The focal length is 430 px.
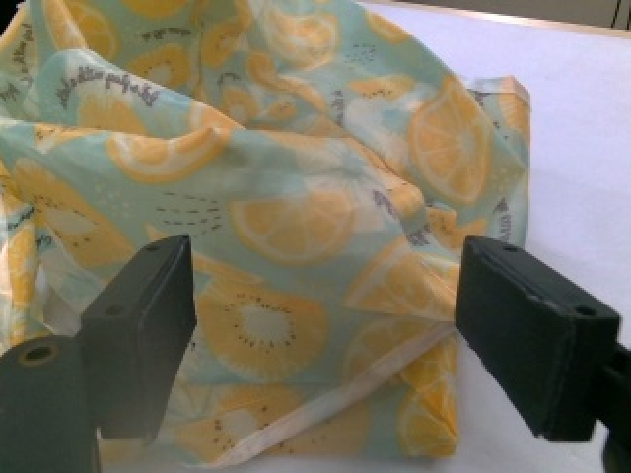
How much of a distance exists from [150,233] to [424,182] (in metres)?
0.112

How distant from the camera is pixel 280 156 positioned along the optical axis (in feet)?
0.377

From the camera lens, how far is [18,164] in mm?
117

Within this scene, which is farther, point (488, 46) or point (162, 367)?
point (488, 46)

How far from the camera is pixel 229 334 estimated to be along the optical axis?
0.512 ft

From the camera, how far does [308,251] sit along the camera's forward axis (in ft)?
0.389

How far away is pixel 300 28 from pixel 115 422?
21.7 centimetres

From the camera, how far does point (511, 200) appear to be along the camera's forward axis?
6.81 inches

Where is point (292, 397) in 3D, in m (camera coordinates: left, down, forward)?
(0.009, 0.062, 0.165)

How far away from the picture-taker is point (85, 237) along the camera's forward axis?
0.136 meters

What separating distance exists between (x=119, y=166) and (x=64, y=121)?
0.190 feet

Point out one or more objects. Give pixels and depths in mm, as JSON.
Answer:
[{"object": "soft lemon-print cloth bag", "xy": [265, 207], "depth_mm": 117}, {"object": "white table", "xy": [620, 127], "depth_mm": 290}]

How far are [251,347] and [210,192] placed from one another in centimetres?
6.7

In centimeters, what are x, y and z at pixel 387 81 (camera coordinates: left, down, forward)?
(-3.3, -7.2, 20.2)

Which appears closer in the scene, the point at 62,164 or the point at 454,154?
the point at 62,164

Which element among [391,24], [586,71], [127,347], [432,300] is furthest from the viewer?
[586,71]

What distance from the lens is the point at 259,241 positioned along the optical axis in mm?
121

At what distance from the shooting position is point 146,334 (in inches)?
2.72
